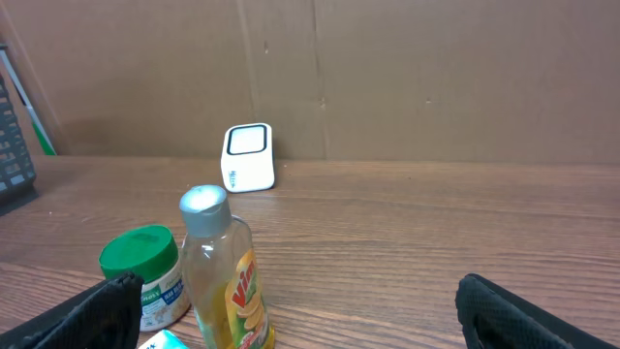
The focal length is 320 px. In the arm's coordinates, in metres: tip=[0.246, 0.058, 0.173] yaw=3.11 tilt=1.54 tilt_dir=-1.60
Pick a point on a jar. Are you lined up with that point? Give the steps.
Jar: at (140, 252)
Where the gripper would land if lowered straight down: below the image
Gap right in the image ≈ -0.167 m
Gap up in the image ≈ 0.157 m
Image right, in the arm's axes = (cos(yaw), sin(yaw)) = (cos(3.11), sin(3.11)) = (-1.000, 0.032)
Image up, in the arm's axes = (-sin(yaw), cos(yaw)) = (-0.032, -1.000)
Move = gap right × image right + gap up × image up = -0.167 × (-1.000, 0.032) + 0.157 × (-0.032, -1.000) = (0.162, -0.162) m
New position = tip + move = (0.246, 0.058) + (0.162, -0.162) = (0.408, -0.104) m
Length of the move = √(0.162² + (-0.162)²) = 0.229 m
Lined up (within 0.02 m)? 0.229 ≥ 0.02, so no
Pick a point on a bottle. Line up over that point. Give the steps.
Bottle: at (223, 282)
Where the gripper would land if lowered straight down: below the image
Gap right in the image ≈ -0.067 m
Gap up in the image ≈ 0.091 m
Image right, in the arm's axes = (cos(yaw), sin(yaw)) = (cos(3.11), sin(3.11)) = (-1.000, 0.032)
Image up, in the arm's axes = (-sin(yaw), cos(yaw)) = (-0.032, -1.000)
Move = gap right × image right + gap up × image up = -0.067 × (-1.000, 0.032) + 0.091 × (-0.032, -1.000) = (0.064, -0.093) m
New position = tip + move = (0.246, 0.058) + (0.064, -0.093) = (0.310, -0.035) m
Length of the move = √(0.064² + (-0.093)²) = 0.113 m
Lined up already (within 0.02 m)? 0.113 ≥ 0.02, so no
